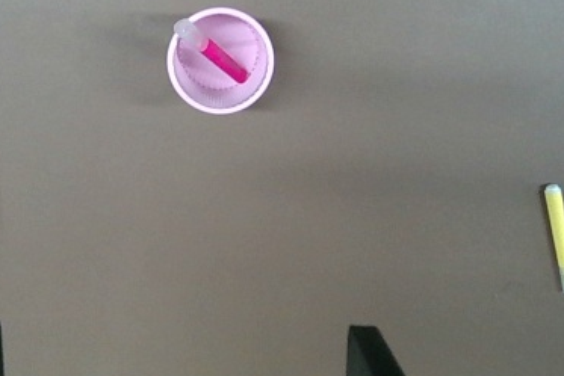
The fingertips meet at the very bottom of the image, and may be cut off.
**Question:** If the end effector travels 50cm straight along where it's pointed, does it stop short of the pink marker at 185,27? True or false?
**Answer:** false

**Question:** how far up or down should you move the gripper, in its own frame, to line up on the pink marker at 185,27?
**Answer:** up: 12.5cm

